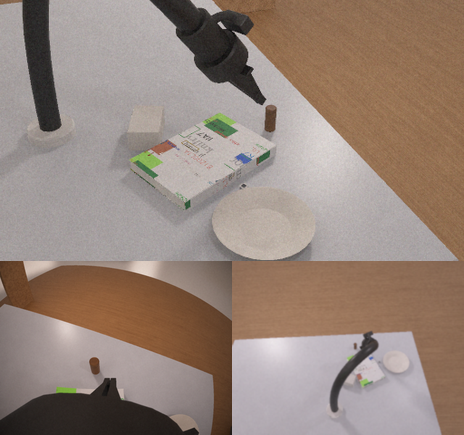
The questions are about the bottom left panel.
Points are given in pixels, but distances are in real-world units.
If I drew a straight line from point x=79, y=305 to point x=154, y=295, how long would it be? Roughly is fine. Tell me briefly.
Roughly 1.8 m in a straight line.

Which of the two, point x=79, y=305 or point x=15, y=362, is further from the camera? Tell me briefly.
Point x=79, y=305, I'd say.

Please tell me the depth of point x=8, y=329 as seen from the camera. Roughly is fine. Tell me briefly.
That's 0.3 m.

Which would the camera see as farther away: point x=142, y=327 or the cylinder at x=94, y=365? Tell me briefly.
It would be point x=142, y=327.

